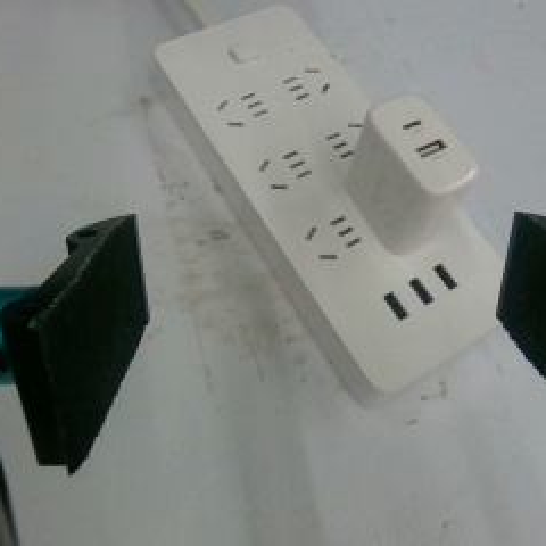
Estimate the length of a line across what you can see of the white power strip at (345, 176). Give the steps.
Physical size: about 9.6 cm
Endpoints: (253, 236), (436, 118)
Apparent size = sqrt((436 - 253)^2 + (236 - 118)^2) = 218 px
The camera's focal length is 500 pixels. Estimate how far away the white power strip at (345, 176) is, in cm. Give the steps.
Depth = focal length * physical size / apparent size = 500 * 9.6 / 218 = 22.0 cm
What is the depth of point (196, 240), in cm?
24.8
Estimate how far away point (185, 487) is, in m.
0.200
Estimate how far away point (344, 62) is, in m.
0.311
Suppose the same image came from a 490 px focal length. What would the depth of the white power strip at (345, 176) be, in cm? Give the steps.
Depth = focal length * physical size / apparent size = 490 * 9.6 / 218 = 21.6 cm
